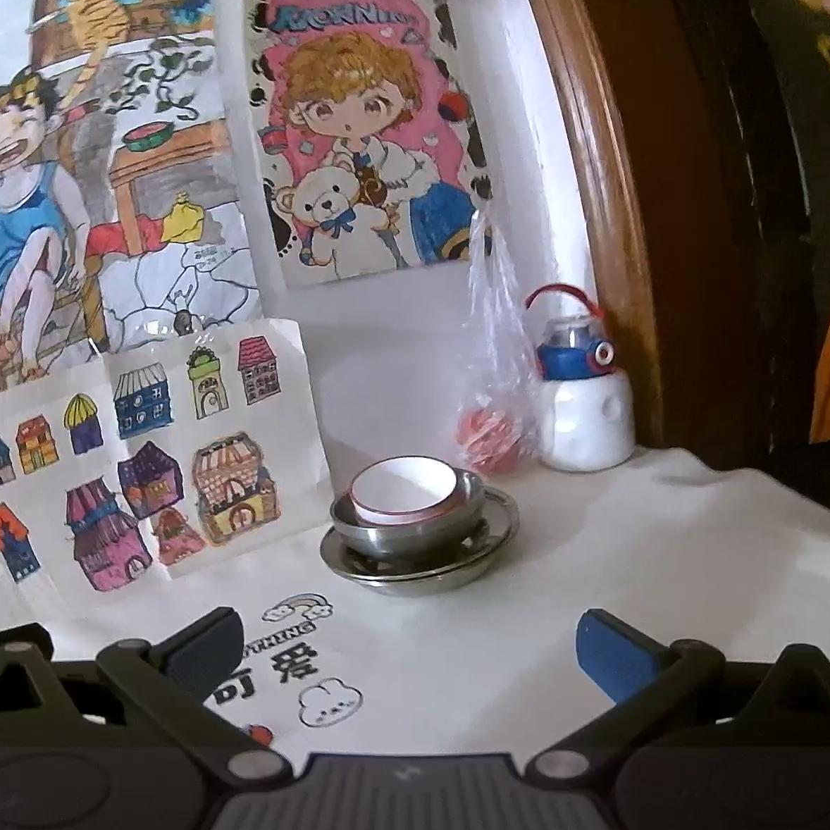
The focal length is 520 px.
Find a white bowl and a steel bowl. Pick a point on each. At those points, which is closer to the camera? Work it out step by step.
White bowl: pixel (409, 488), depth ≈ 43.1 cm
Steel bowl: pixel (386, 542), depth ≈ 38.8 cm
Depths: 38.8 < 43.1
Answer: steel bowl
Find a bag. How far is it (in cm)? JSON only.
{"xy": [495, 437], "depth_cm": 54.1}
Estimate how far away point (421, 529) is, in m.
0.385
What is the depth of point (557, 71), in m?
0.448
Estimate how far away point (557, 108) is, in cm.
48.3
